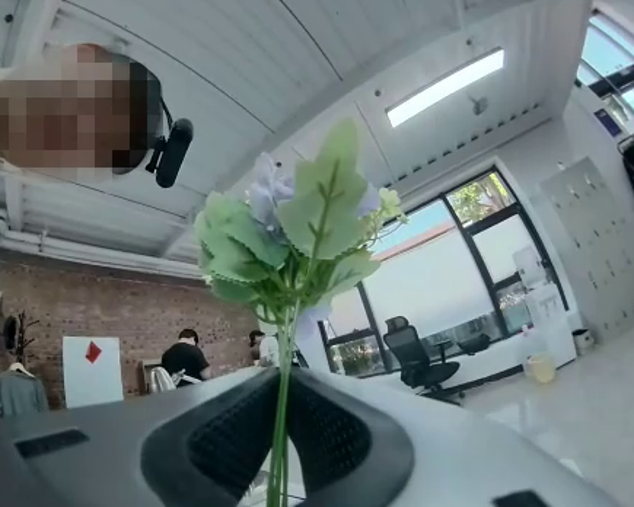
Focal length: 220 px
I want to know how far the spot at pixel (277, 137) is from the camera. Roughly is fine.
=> ~1.72 m
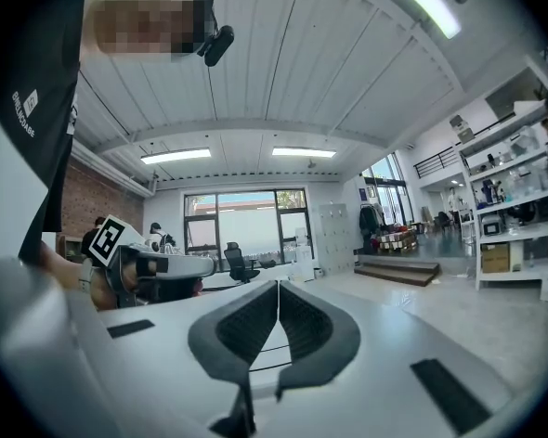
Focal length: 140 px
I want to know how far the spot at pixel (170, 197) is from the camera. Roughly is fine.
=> ~3.22 m
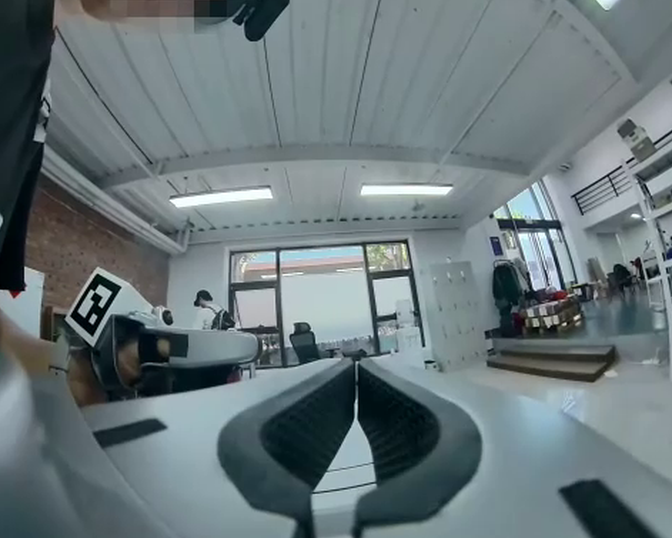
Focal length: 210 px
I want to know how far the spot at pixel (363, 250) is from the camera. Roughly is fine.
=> ~4.01 m
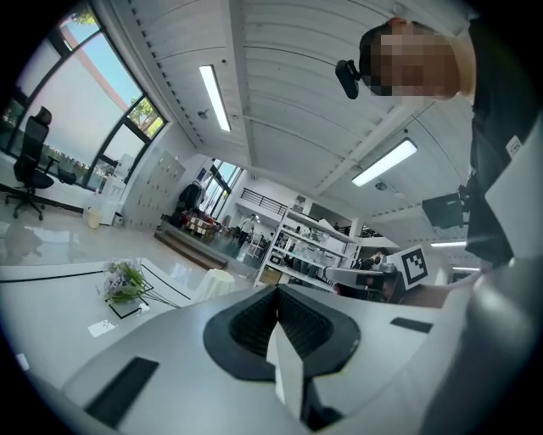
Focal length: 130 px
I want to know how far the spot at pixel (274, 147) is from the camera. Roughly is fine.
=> ~2.45 m
